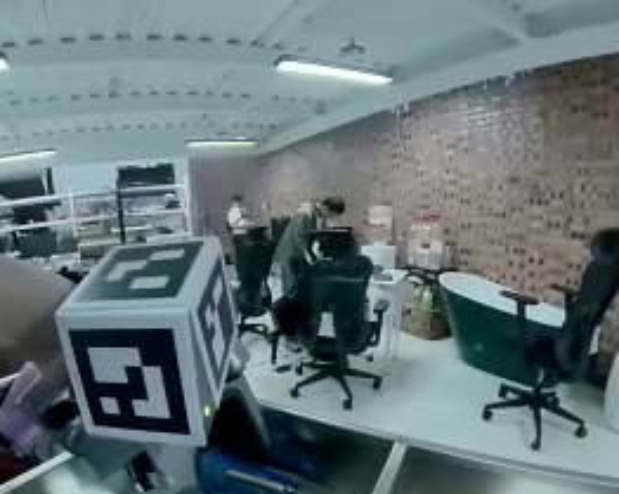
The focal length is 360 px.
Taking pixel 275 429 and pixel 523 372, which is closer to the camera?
pixel 275 429

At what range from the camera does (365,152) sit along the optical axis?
14.866 feet

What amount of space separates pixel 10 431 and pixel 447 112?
13.127 feet

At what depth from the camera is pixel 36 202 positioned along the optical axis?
143.39 inches

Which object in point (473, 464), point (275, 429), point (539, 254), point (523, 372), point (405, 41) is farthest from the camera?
point (405, 41)

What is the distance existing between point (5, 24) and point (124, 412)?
10.513 feet

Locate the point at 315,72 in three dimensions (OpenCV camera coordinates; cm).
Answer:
(9.0, -144.2, 293.8)

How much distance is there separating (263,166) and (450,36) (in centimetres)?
286.5

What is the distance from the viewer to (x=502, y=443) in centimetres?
183.7

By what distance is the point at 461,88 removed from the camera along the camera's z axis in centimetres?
338.7

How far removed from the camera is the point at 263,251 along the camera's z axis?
3.133 metres

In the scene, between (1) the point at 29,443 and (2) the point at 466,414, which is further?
(2) the point at 466,414

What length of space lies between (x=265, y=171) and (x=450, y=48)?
278.4cm

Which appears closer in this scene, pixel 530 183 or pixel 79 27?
pixel 79 27

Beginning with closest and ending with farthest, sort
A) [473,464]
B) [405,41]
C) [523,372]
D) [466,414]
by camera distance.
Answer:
[473,464]
[466,414]
[523,372]
[405,41]

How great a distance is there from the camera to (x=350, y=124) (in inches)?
184.58

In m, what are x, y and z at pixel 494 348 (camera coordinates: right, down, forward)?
(1.434, 0.712, 2.611)

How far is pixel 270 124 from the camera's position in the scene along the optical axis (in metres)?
4.829

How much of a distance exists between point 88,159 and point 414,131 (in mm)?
3839

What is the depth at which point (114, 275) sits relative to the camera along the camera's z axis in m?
0.153

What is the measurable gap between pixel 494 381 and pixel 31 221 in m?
5.361

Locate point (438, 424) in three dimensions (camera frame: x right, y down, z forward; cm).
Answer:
(84.1, 104.9, 205.1)

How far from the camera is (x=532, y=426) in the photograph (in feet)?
6.449
